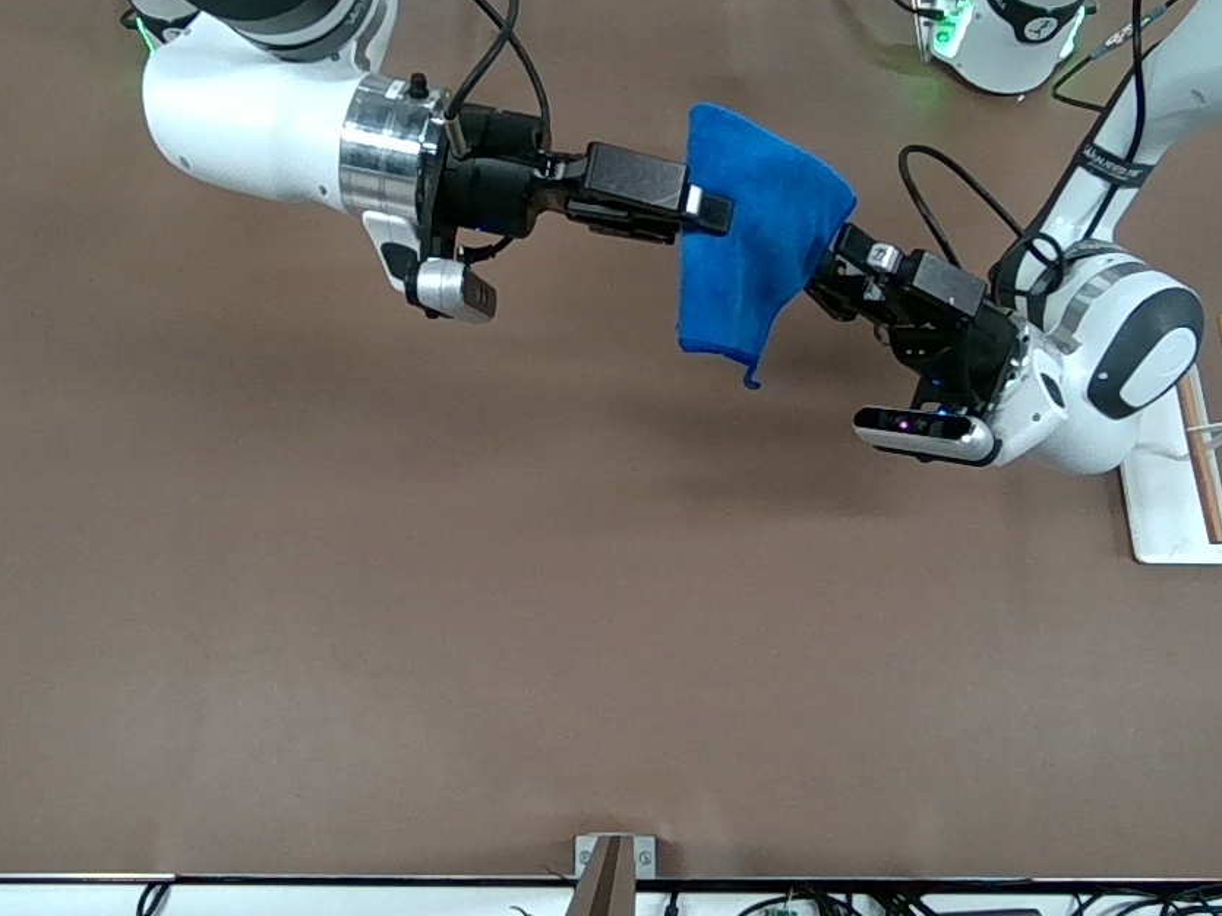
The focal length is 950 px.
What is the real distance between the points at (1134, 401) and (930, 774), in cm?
47.0
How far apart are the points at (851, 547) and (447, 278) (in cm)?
70.1
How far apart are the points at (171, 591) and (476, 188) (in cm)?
74.9
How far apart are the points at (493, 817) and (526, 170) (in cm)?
72.0
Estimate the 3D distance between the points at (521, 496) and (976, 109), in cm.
79.8
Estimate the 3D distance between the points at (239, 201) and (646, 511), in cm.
67.5
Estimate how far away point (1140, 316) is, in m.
0.714
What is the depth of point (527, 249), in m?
1.217
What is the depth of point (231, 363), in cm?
117.7
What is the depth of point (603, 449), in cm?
112.0
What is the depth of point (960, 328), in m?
0.685
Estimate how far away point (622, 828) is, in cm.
97.4
